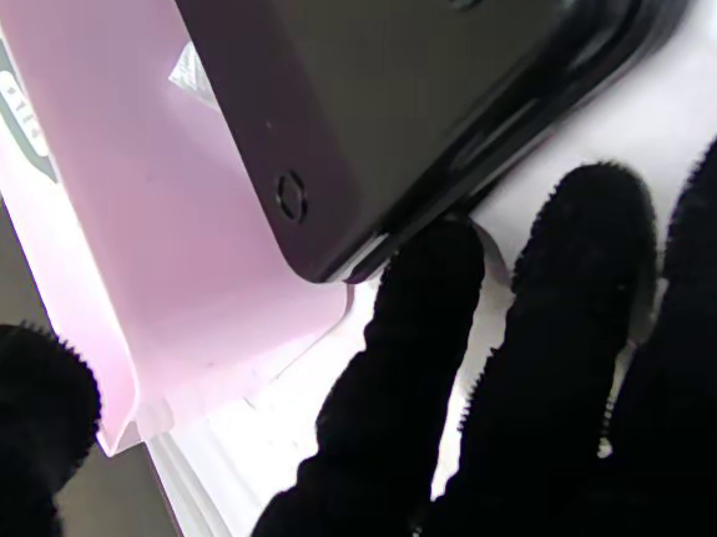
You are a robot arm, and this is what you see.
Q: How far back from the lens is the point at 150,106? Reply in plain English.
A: From the viewpoint of this photo, the point at 150,106 is 17.8 centimeters away.
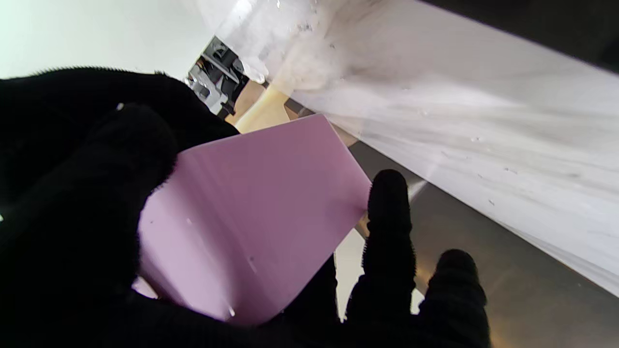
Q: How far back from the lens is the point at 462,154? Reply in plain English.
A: From the viewpoint of this photo, the point at 462,154 is 28.4 centimeters away.
